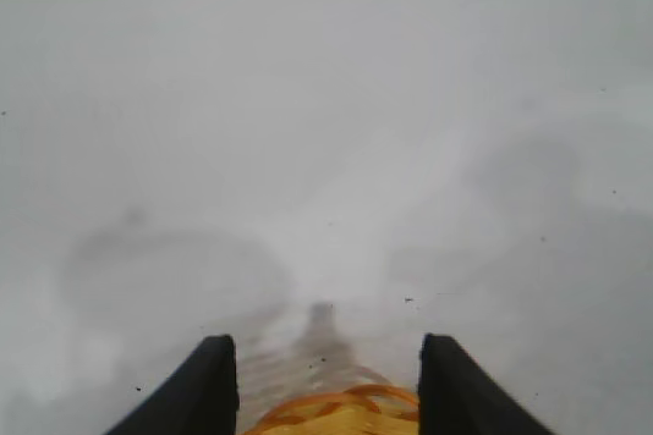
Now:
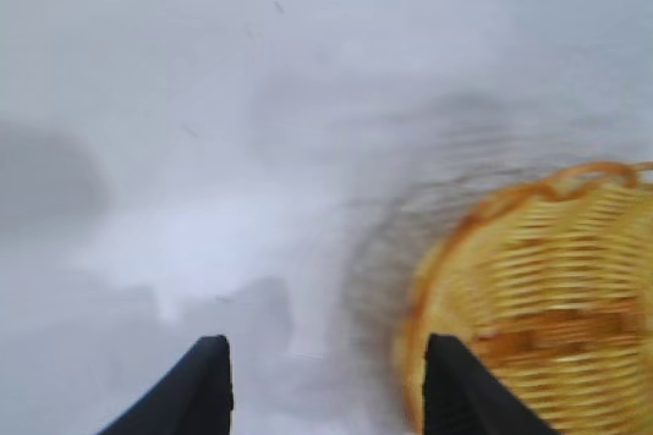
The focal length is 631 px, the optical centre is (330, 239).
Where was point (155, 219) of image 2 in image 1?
out of view
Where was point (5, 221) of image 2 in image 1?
out of view
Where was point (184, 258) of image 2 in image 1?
out of view
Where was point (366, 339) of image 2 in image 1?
out of view
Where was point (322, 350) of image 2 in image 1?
out of view
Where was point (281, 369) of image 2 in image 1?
out of view
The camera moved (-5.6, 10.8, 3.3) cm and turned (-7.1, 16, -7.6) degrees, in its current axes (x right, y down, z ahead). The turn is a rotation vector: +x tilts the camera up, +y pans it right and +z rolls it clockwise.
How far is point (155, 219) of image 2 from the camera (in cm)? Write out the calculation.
Same point in image 1: out of view, so can't triangulate
Estimated depth ≈ 20.4 cm
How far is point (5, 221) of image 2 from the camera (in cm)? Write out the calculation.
Same point in image 1: out of view, so can't triangulate
Estimated depth ≈ 18.8 cm
